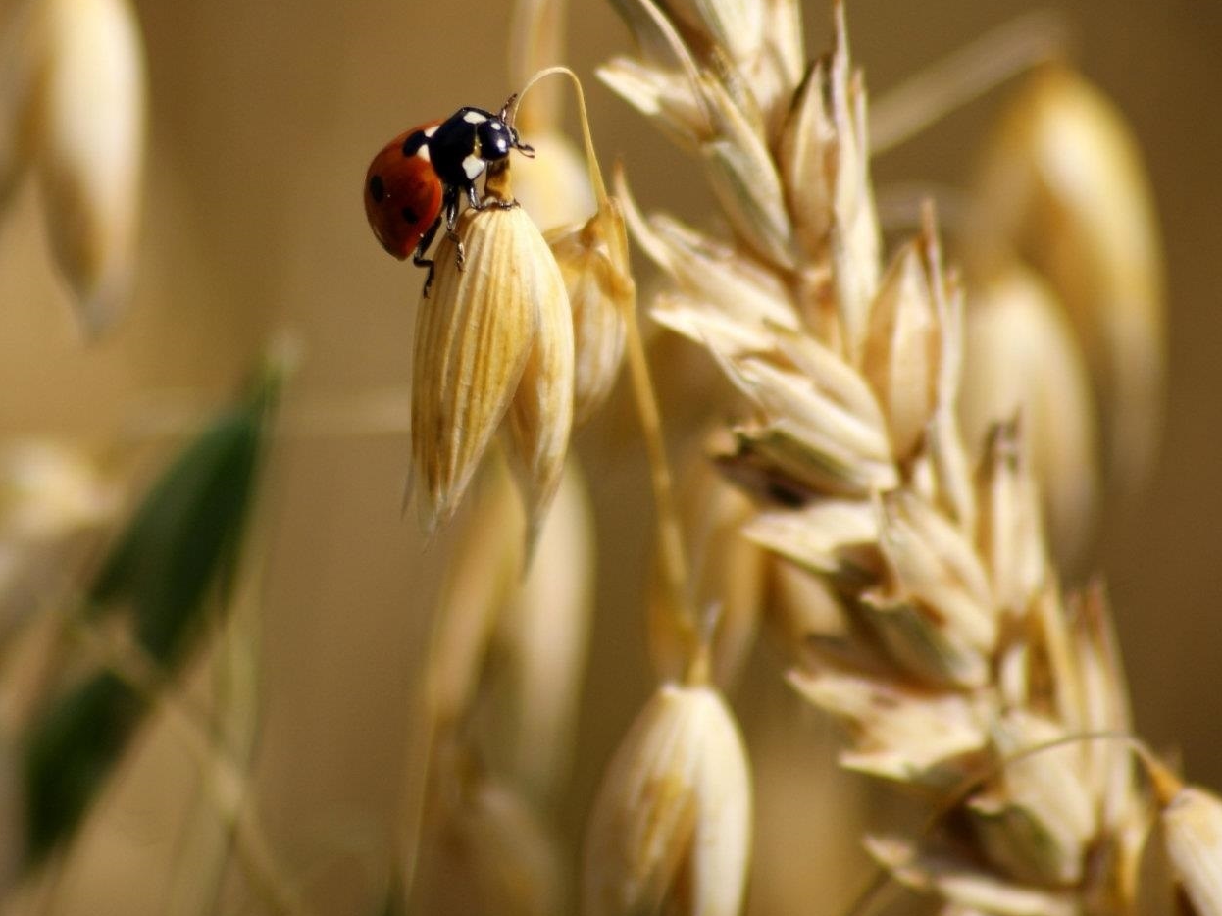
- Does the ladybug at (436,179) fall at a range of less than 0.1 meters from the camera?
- Yes.
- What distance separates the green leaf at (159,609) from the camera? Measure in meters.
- Around 0.076 meters.
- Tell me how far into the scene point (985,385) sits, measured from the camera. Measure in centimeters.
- 8.5 centimeters.
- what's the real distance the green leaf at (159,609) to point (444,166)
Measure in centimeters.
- My estimate is 2.6 centimeters.
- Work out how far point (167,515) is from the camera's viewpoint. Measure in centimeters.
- 7.6 centimeters or so.
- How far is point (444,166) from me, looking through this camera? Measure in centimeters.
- Depth: 6.3 centimeters.
